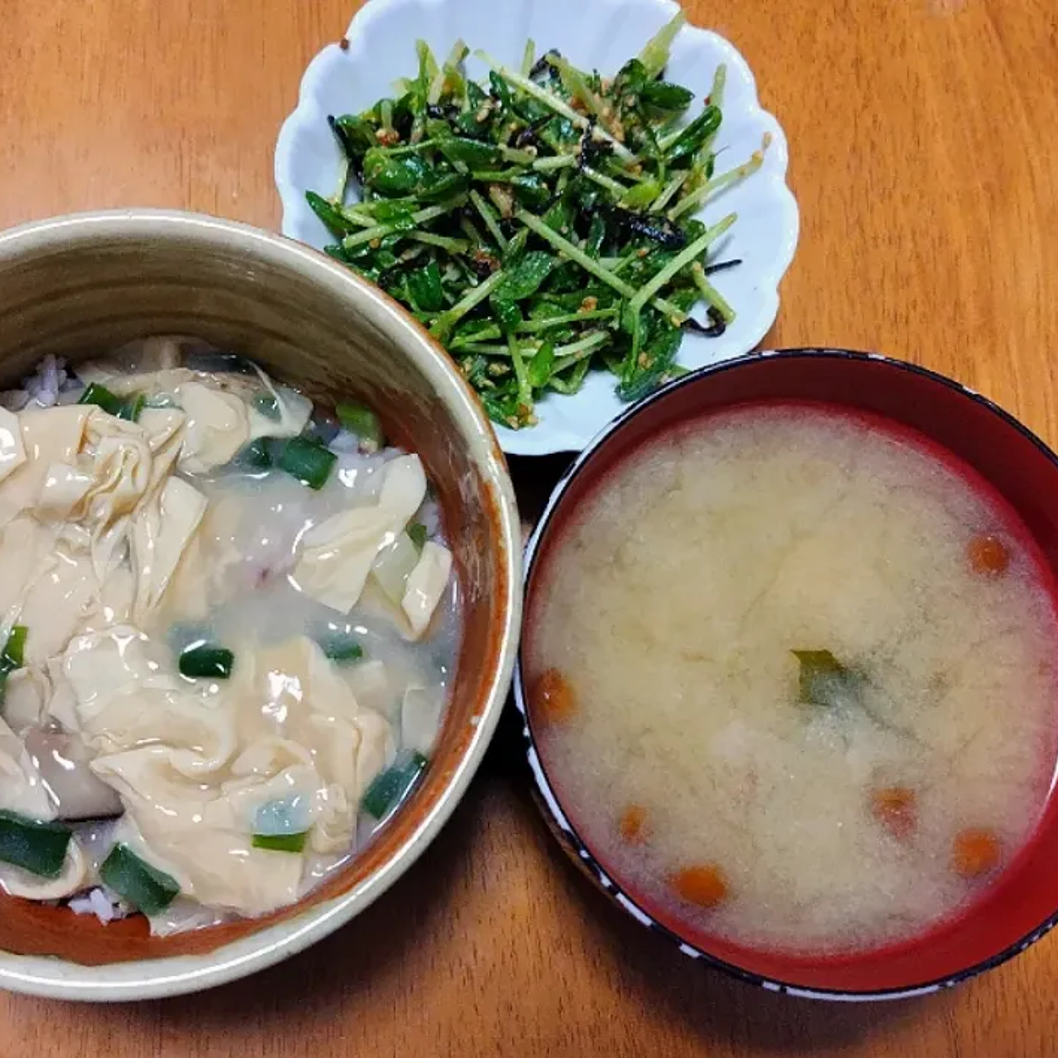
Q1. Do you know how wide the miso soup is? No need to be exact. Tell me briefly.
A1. Probably around 11 cm.

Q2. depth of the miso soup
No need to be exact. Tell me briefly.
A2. 31 cm, roughly.

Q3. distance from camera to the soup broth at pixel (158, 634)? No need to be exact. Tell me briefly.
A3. The camera is 29 cm from the soup broth at pixel (158, 634).

